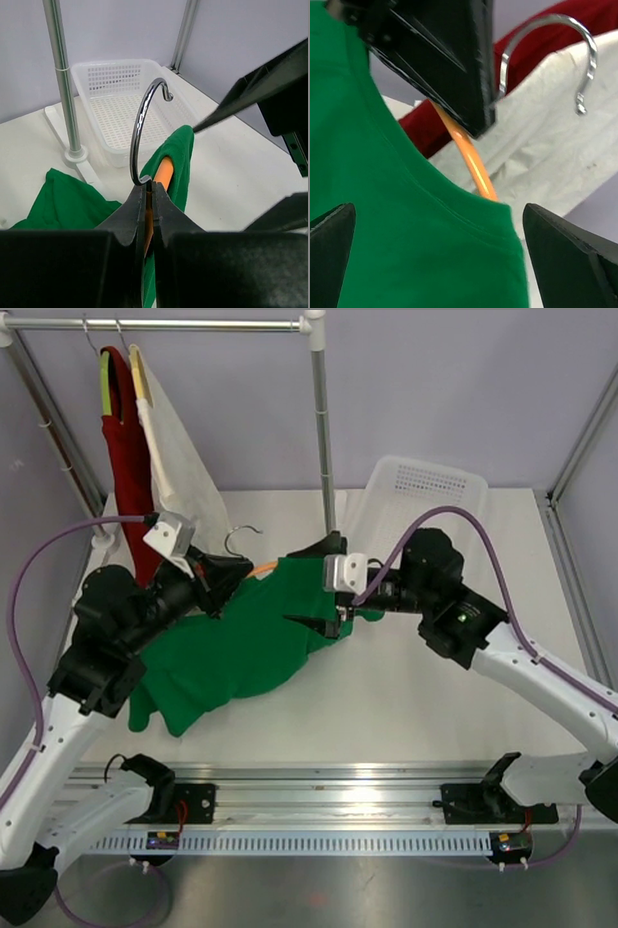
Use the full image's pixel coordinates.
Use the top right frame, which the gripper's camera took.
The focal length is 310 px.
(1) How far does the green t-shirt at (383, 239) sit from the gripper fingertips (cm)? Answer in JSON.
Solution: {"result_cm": 9.0}
